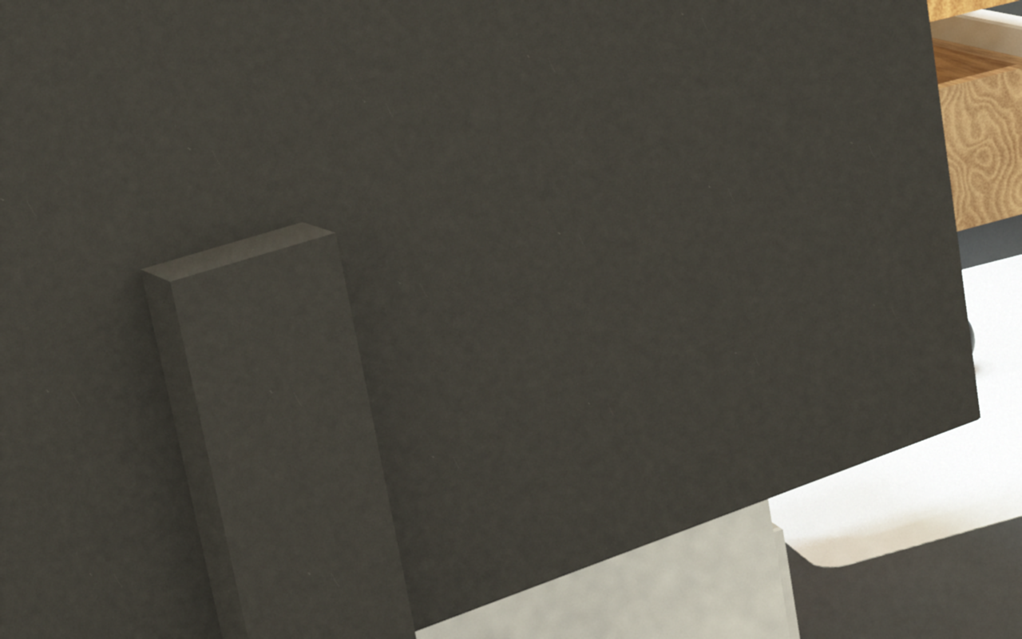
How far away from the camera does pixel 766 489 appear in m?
0.901

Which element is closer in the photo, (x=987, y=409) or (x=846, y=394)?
(x=846, y=394)

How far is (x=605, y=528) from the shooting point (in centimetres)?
87.1

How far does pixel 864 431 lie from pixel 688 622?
0.119 metres

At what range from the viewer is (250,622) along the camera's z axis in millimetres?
783

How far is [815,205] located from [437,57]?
16.0 cm

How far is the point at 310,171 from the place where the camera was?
79.7 centimetres

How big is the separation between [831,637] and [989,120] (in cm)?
24.5

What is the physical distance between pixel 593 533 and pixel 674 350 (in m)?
0.069

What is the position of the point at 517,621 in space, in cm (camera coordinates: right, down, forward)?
(0.3, 11.5, 96.3)

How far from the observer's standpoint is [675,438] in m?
0.879

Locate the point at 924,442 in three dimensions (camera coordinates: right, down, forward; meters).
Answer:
(0.215, 0.064, 1.317)

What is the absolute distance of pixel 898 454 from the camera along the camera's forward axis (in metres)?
1.308

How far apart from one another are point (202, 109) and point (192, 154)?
0.046 ft

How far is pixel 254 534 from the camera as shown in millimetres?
778

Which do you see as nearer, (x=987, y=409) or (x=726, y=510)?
(x=726, y=510)

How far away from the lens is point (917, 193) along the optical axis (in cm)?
91.2

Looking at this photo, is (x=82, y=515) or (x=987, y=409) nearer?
(x=82, y=515)

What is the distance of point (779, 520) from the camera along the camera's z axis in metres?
1.248

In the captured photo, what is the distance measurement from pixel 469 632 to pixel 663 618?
7.9 centimetres

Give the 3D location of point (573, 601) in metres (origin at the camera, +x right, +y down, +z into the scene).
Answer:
(0.024, 0.108, 0.969)

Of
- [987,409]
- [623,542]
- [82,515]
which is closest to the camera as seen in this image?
[82,515]

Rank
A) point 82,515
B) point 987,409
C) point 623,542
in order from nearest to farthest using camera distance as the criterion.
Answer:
point 82,515, point 623,542, point 987,409
